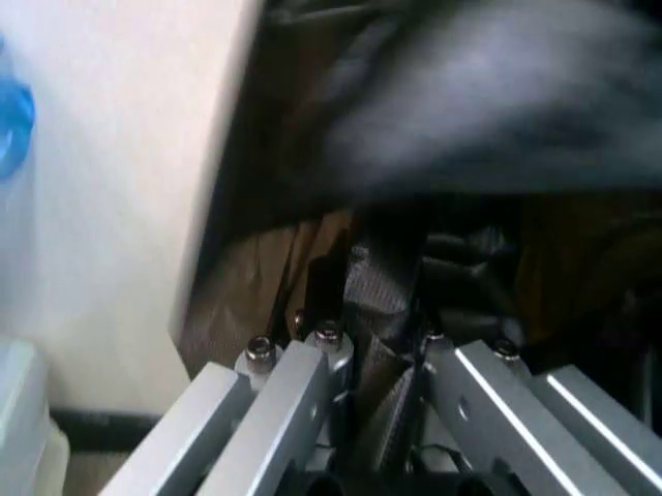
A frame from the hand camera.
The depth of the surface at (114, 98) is 29.7 cm.
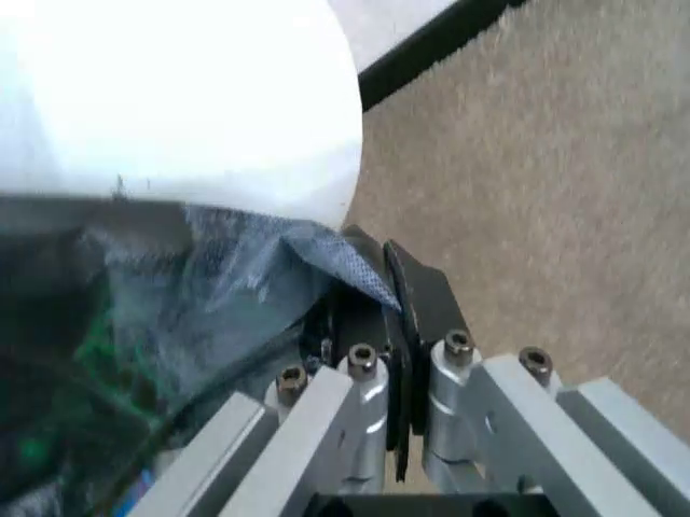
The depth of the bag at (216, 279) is 12.1 cm.
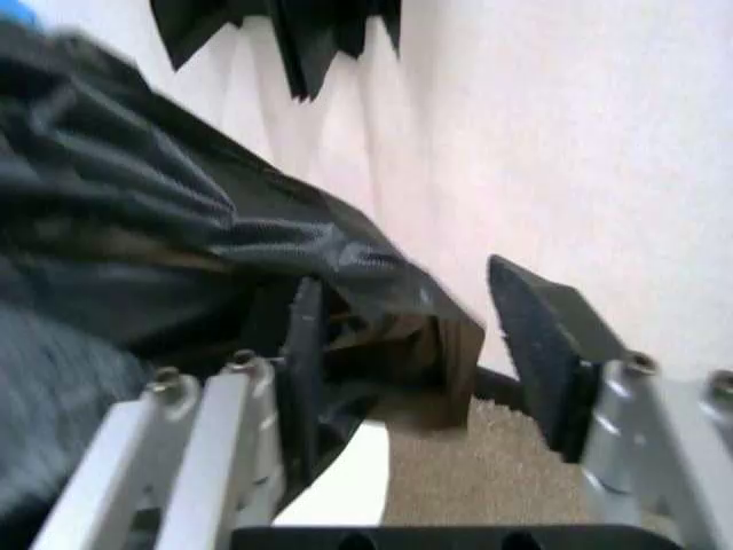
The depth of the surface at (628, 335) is 41.7 cm.
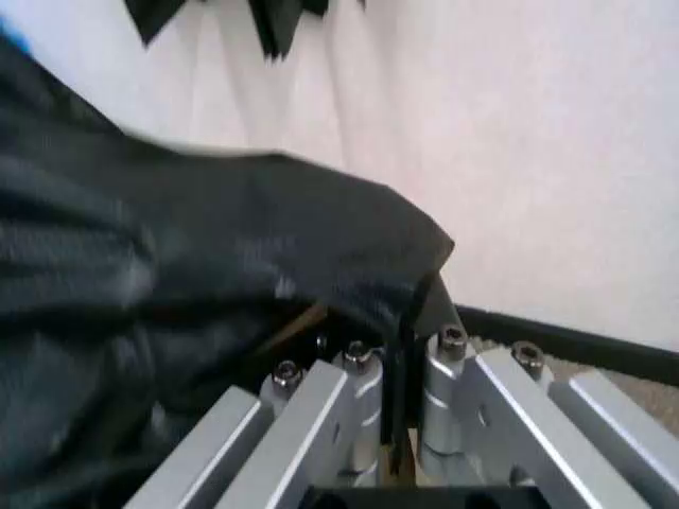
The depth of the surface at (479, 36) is 32.0 cm.
